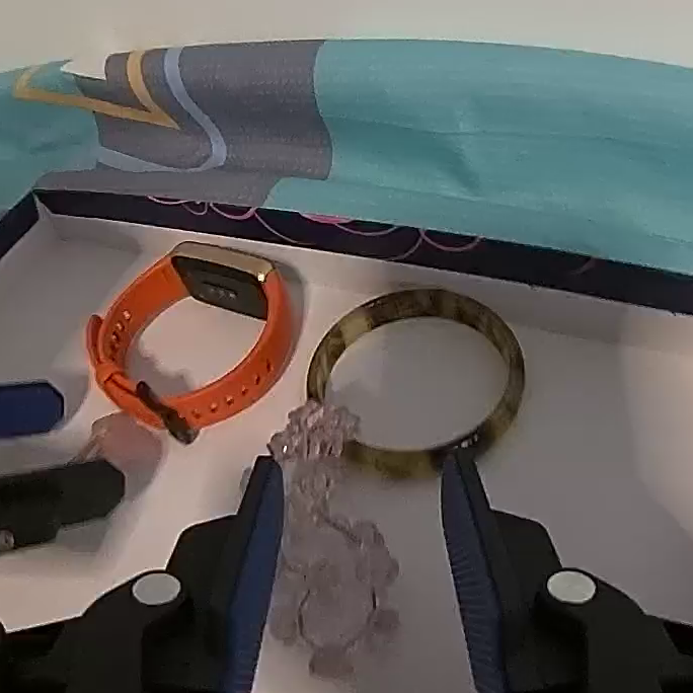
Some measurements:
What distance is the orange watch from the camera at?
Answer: It's roughly 19.9 cm from the lens.
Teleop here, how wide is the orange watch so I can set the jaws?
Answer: It's about 6.4 cm across.
